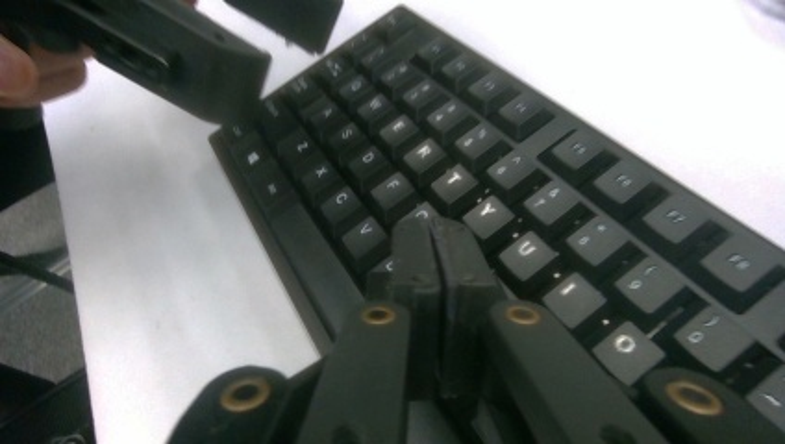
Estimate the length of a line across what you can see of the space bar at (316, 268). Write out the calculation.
Actual span ≈ 1.7 cm
Edges: (299, 279), (337, 257)
Apparent span = √((337 - 299)² + (279 - 257)²) = 44 px
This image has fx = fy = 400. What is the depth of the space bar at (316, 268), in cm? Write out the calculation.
Depth = focal length · actual span / apparent span = 400 · 1.7 / 44 = 15.5 cm
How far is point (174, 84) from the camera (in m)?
0.104
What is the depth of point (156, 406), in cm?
15.7
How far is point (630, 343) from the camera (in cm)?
10.9
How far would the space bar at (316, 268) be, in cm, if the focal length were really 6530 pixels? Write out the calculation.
Depth = focal length · actual span / apparent span = 6530 · 1.7 / 44 = 252.3 cm
